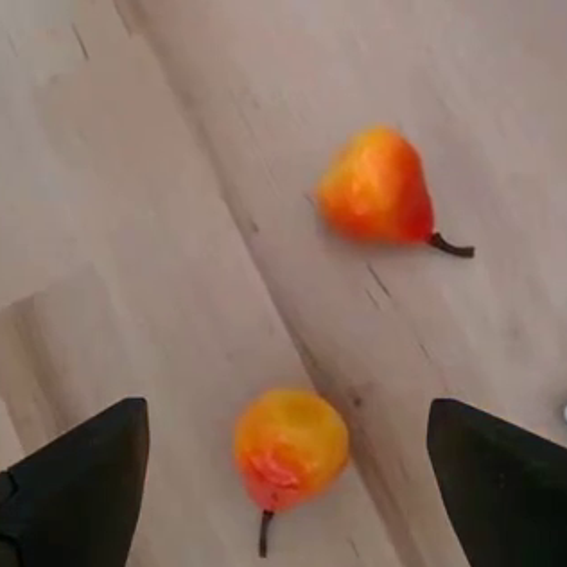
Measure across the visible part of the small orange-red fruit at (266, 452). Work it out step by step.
Actual size: about 2.7 cm
Edge pixels: (236, 425), (313, 496)
Size in pixels = sqrt((313 - 236)^2 + (496 - 425)^2) = 105 px
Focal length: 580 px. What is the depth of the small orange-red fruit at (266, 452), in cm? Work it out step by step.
Distance from the camera = focal length * actual size / size in pixels = 580 * 2.7 / 105 = 14.9 cm
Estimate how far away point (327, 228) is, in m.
0.18
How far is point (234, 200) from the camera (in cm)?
18.1
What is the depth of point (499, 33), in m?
0.18
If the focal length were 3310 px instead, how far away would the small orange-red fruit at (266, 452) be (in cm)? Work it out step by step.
Distance from the camera = focal length * actual size / size in pixels = 3310 * 2.7 / 105 = 85.1 cm
